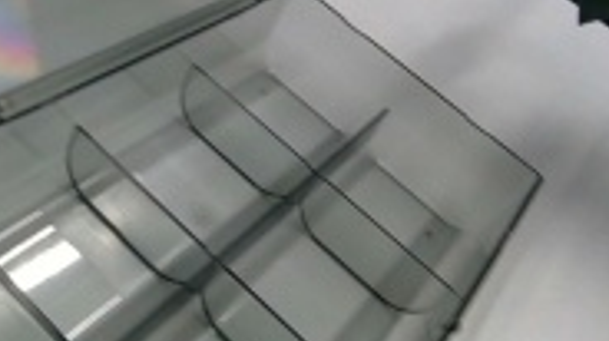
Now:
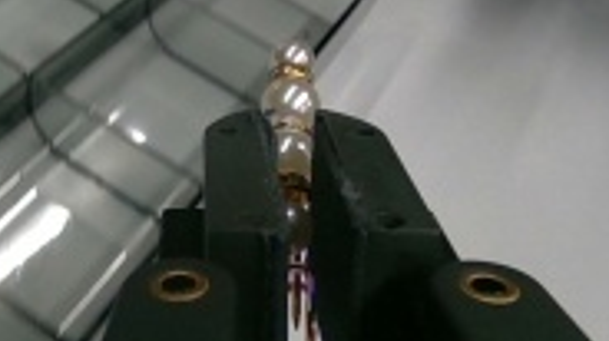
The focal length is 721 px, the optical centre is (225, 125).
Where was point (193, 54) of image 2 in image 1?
[333, 239]
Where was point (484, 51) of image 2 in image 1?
[585, 273]
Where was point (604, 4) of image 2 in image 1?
out of view
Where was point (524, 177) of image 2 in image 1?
out of view
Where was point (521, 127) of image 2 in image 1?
out of view
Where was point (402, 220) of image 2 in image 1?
on the gripper
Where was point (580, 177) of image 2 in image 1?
out of view
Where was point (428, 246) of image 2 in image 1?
on the gripper
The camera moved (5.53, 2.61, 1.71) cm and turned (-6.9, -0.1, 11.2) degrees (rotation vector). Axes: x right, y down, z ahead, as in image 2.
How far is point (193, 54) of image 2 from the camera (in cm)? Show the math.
In image 1: (333, 239)
Lens distortion: small
Corrected for the turn = (333, 239) rotated by (6.9, 0.1, -11.2) degrees = (345, 129)
Disparity in x = 345 − 193 = 152 px
Pixels from centre = 345 − 225 = 120 px
Depth = (focal length × move right − pixels from centre × move ahead) ÷ disparity = (721 × 5.53 − 120 × 1.71) ÷ 152 = (3987.13 − 205.2) ÷ 152 = 3781.93 ÷ 152 = 24.9 cm
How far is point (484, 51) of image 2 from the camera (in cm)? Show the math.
In image 1: (585, 273)
Lens distortion: small
Corrected for the turn = (585, 273) rotated by (6.9, 0.1, -11.2) degrees = (596, 113)
Disparity in x = 596 − 484 = 112 px
Pixels from centre = 596 − 225 = 371 px
Depth = (focal length × move right − pixels from centre × move ahead) ÷ disparity = (721 × 5.53 − 371 × 1.71) ÷ 112 = (3987.13 − 634.41) ÷ 112 = 3352.72 ÷ 112 = 29.9 cm
